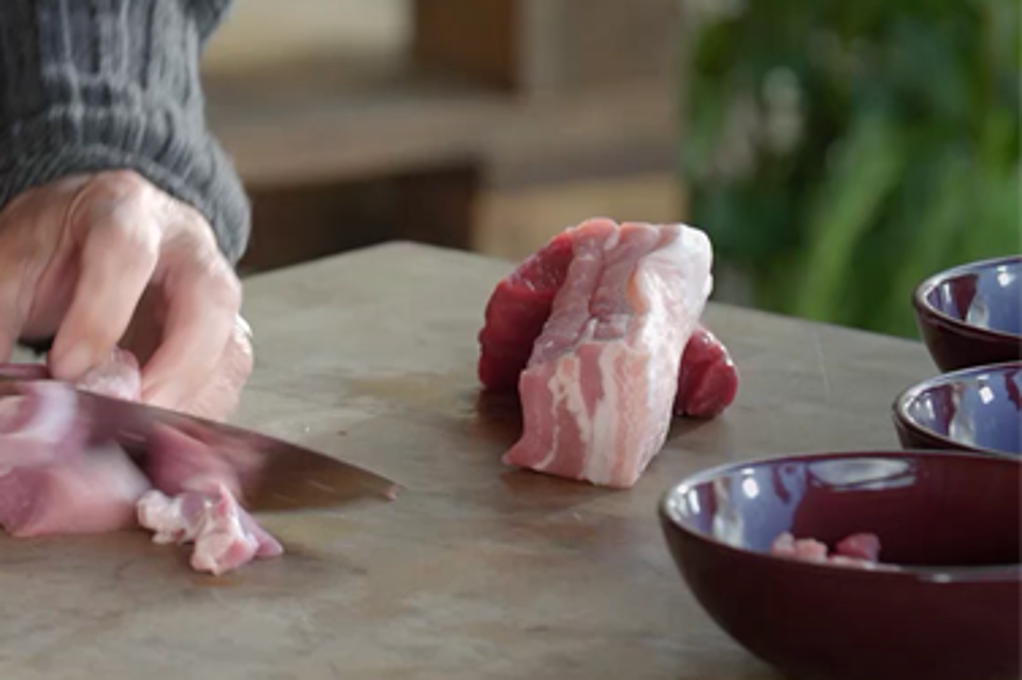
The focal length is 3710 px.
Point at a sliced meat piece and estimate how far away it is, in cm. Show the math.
Pixel: (614, 350)
Endpoints: (565, 475), (660, 226)
Apparent size = √((660 - 565)² + (475 - 226)²) = 267 px
Physical size ≈ 8.5 cm
Depth = focal length × physical size / apparent size = 3710 × 8.5 / 267 = 118.1 cm
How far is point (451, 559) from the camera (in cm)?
110.9
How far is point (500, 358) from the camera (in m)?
1.282
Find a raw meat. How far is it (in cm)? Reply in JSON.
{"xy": [96, 480], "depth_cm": 114.2}
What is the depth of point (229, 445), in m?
1.163
